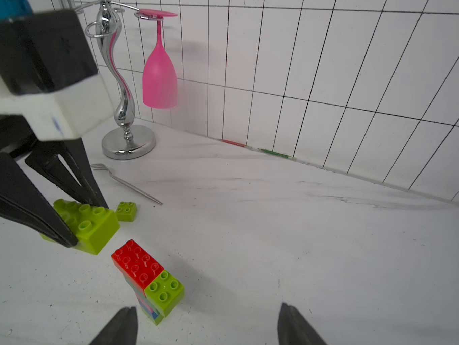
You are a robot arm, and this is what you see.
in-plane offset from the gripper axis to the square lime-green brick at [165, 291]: left by 47 mm, down by 115 mm
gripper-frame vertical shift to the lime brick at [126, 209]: down by 140 mm
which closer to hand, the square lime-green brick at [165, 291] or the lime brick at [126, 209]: the square lime-green brick
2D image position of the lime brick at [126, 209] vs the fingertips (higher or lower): higher
